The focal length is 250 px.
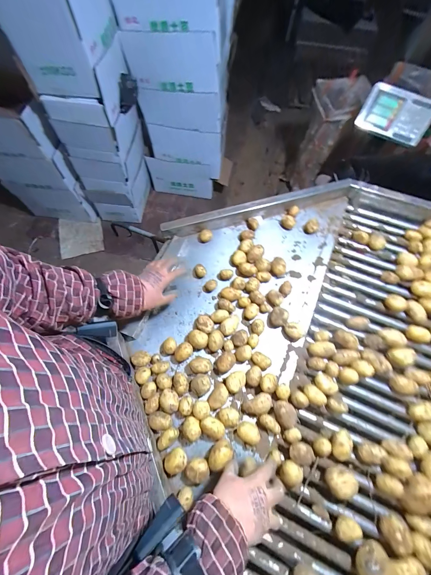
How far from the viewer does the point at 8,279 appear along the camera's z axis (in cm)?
30.8

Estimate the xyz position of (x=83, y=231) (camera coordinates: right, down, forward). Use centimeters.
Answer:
(-77.3, -33.1, 144.3)

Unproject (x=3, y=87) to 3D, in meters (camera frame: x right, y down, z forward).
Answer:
(-0.763, -0.723, 0.889)

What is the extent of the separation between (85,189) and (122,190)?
0.646 ft

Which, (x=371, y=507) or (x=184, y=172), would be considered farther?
(x=184, y=172)

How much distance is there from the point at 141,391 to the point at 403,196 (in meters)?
0.825

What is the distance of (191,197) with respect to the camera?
1594 mm

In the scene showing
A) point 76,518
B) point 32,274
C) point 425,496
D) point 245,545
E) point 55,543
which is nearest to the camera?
point 55,543

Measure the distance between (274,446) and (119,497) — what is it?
34.4cm

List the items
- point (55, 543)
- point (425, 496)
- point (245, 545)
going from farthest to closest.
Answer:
point (425, 496) > point (245, 545) > point (55, 543)

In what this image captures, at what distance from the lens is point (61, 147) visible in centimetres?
103.8

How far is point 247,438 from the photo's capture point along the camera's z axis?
0.478m

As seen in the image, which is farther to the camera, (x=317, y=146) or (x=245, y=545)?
(x=317, y=146)

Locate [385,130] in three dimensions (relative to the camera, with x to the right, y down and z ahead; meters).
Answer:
(0.687, -0.633, 0.997)

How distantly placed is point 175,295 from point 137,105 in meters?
1.003

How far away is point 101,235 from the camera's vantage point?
146.5 centimetres

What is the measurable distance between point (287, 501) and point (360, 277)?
20.42 inches

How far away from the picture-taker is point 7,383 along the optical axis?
0.163 meters

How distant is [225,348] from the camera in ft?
1.818

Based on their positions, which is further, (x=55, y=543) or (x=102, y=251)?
(x=102, y=251)

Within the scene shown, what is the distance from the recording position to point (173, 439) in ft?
1.572

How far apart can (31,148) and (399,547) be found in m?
1.613

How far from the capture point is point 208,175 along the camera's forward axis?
4.710 ft
